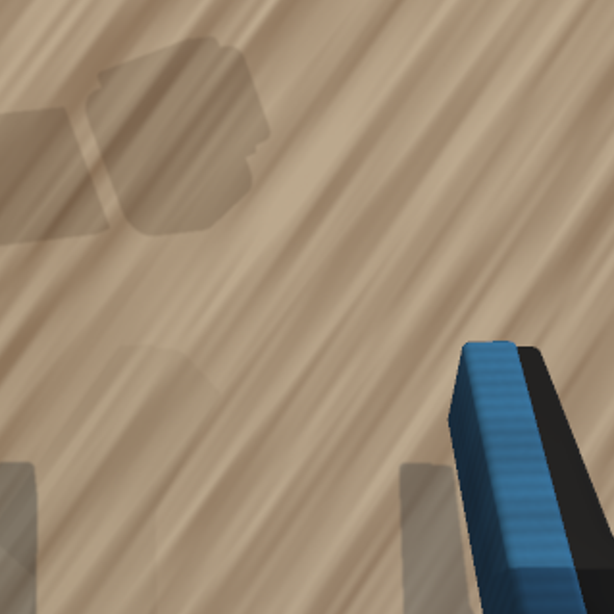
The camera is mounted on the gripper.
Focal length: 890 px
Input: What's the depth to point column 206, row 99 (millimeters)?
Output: approx. 154 mm
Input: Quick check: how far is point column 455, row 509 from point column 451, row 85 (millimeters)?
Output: approx. 77 mm
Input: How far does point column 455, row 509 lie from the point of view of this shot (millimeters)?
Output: approx. 167 mm
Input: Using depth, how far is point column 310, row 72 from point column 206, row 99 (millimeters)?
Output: approx. 19 mm
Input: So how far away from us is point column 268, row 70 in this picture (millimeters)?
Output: approx. 155 mm
